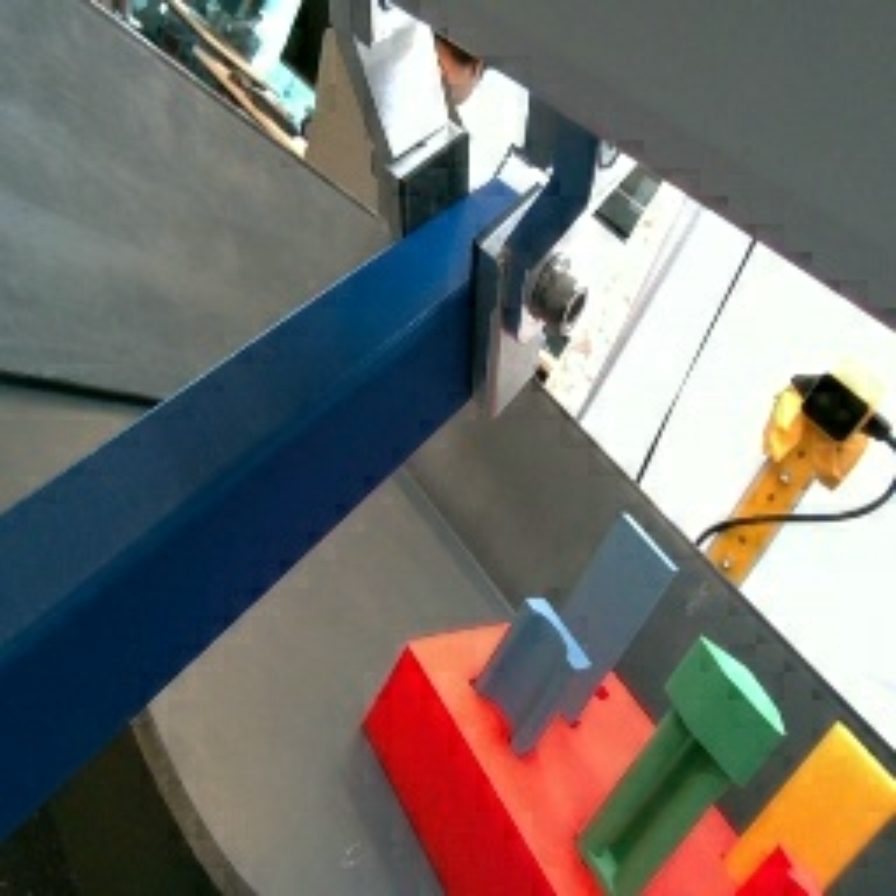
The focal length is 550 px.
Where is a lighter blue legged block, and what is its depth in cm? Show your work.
Location: (533, 673)
Edges: (497, 706), (568, 635)
Apparent size = √((568 - 497)² + (706 - 635)²) = 100 px
Actual size ≈ 5.2 cm
Depth = focal length · actual size / apparent size = 550 · 5.2 / 100 = 28.6 cm
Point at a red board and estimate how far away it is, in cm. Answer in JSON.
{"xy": [491, 820], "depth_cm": 25.9}
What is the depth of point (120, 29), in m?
0.389
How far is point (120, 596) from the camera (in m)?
0.091
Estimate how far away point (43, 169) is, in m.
0.332
